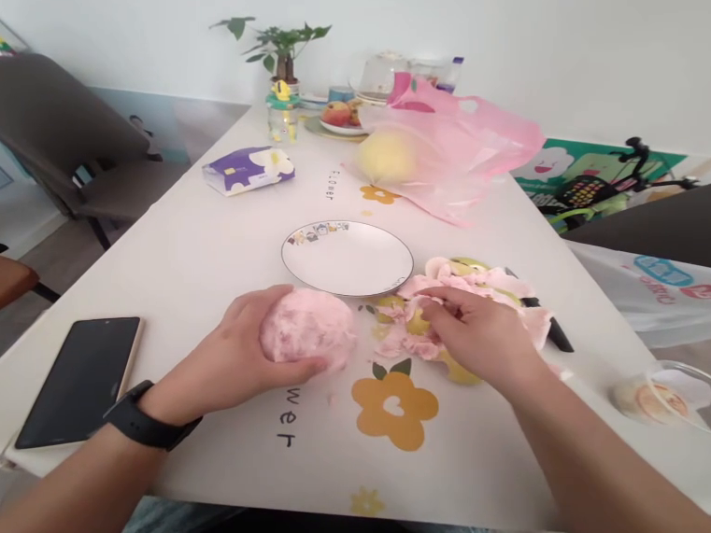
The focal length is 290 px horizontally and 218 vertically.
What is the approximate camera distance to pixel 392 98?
2.198ft

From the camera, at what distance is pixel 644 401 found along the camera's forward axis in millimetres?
359

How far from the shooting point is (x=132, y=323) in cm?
32.3

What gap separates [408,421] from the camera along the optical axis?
1.036ft

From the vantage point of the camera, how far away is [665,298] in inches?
27.01

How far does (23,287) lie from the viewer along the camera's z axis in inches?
25.78

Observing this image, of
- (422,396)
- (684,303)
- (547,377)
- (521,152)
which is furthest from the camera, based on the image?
(684,303)

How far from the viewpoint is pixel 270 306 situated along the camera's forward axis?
26.9 cm

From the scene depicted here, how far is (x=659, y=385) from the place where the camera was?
1.217 ft

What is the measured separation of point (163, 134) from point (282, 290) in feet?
4.934

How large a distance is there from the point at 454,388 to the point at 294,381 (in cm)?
21.2

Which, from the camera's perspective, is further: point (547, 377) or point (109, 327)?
point (109, 327)

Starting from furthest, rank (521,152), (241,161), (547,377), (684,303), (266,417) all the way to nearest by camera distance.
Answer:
(684,303), (241,161), (521,152), (266,417), (547,377)

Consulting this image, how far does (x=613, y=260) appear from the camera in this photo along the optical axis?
791 millimetres

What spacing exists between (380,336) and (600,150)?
154.6cm

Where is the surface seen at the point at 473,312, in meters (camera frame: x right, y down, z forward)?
(0.106, 0.056, 0.281)

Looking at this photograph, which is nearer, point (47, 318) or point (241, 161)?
point (47, 318)

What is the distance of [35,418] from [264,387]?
0.236 meters

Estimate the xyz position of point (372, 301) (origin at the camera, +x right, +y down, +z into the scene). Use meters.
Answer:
(0.023, 0.068, 0.429)

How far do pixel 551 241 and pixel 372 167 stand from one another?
41.3cm

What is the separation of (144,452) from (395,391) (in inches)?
9.70

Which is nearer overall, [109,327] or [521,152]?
[109,327]

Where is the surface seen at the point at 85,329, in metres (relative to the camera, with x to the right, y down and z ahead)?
(-0.324, 0.100, 0.308)
